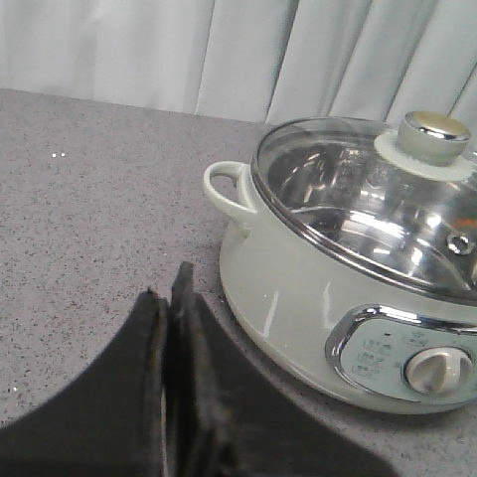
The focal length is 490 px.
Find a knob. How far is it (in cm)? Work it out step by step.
Position in the image: (436, 372)
Opposite edges: (405, 371), (472, 371)
Span in pixels = 472 - 405 = 67 px
Actual span ≈ 4.3 cm
Distance = focal length × actual span / span in pixels = 490 × 4.3 / 67 = 31.4 cm
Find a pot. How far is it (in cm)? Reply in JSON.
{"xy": [357, 253], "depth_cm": 29.9}
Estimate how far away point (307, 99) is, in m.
0.758
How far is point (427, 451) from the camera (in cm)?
35.4
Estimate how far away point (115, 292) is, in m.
0.440
